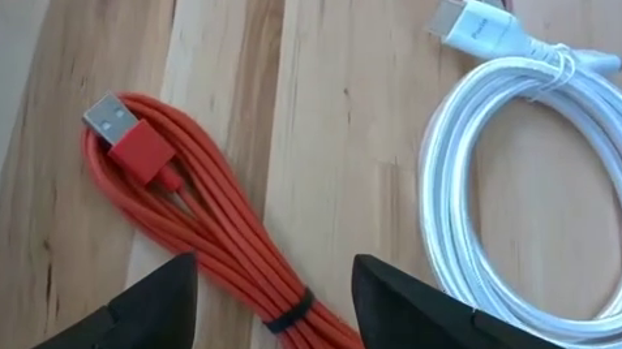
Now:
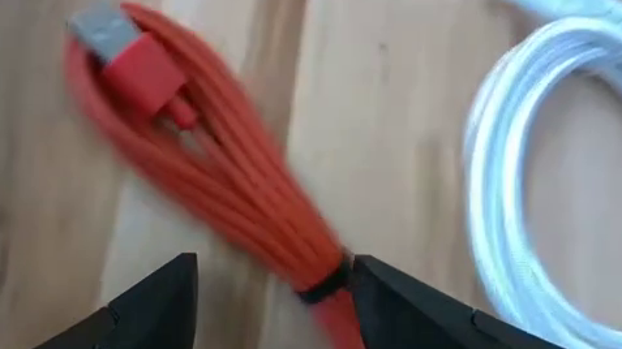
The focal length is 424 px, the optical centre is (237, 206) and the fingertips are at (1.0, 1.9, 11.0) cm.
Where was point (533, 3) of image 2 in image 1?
[470, 47]
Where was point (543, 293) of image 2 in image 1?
[496, 290]
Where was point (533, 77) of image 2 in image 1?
[474, 107]
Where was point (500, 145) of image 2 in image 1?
[449, 164]
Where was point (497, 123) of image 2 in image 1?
[445, 146]
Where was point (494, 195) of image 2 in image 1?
[444, 207]
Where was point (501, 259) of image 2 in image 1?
[454, 261]
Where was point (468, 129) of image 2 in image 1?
[423, 153]
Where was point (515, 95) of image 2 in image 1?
[459, 123]
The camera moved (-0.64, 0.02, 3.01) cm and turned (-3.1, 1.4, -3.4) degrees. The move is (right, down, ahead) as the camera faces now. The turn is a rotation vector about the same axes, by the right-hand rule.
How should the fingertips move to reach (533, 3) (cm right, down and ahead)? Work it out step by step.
Same point in image 1: (470, 47)
Lens distortion: small
Without the rotation = (470, 47) rotated by (3.1, -1.4, 3.4) degrees = (471, 37)
Parallax in x = 471 - 533 = -62 px
Pixels from centre = 471 - 237 = 234 px
Depth = (focal length · move right - pixels from centre · move ahead) / parallax = (424 · (-0.64) - 234 · 3.01) / (-62) = (-271.36 - 704.34) / (-62) = -975.7 / (-62) = 15.7 cm
Right of the camera ≈ 11.2 cm
Down from the camera ≈ -7.7 cm
From the fingertips = (right, down, depth) - fingertips = (11.2, -7.7, 15.7) - (1.0, 1.9, 11.0) = (10.2, -9.6, 4.7) cm
Would closing now pinch that exact spot? no
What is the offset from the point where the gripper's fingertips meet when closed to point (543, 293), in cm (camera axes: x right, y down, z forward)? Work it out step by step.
Same point in image 1: (496, 290)
Lens distortion: small
Without the rotation = (496, 290) rotated by (3.1, -1.4, 3.4) degrees = (475, 280)
Parallax in x = 475 - 543 = -68 px
Pixels from centre = 475 - 237 = 238 px
Depth = (focal length · move right - pixels from centre · move ahead) / parallax = (424 · (-0.64) - 238 · 3.01) / (-68) = (-271.36 - 716.38) / (-68) = -987.74 / (-68) = 14.5 cm
Right of the camera = (x - centre x) · depth / focal length = (543 - 237) · 14.5 / 424 = 10.5 cm
Down from the camera = (y - centre y) · depth / focal length = (293 - 206) · 14.5 / 424 = 3.0 cm
From the fingertips = (right, down, depth) - fingertips = (10.5, 3.0, 14.5) - (1.0, 1.9, 11.0) = (9.5, 1.1, 3.5) cm
Would closing now pinch that exact spot? no
